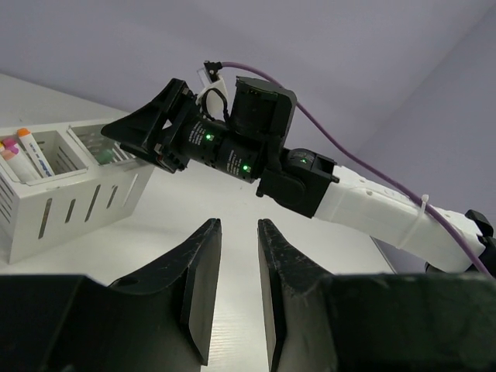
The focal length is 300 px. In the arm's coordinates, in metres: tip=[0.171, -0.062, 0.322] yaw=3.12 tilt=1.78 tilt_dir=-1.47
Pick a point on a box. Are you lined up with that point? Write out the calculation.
Box: pixel (70, 194)
Going straight down, the gripper lands: below the image
Error right in the image ≈ -0.124 m
Error up in the image ≈ 0.174 m
Image right, in the arm's axes = (cos(yaw), sin(yaw)) = (cos(3.12), sin(3.12)) = (-1.000, 0.022)
Image up, in the arm's axes = (-sin(yaw), cos(yaw)) = (-0.022, -1.000)
Move = error right * image right + error up * image up = -0.124 * (-1.000, 0.022) + 0.174 * (-0.022, -1.000) = (0.120, -0.177) m
New position = tip + move = (0.171, -0.062) + (0.120, -0.177) = (0.291, -0.239) m
Distance to move = sqrt(0.120^2 + (-0.177)^2) = 0.214 m
Lined up (within 0.02 m)? 0.214 >= 0.02, so no
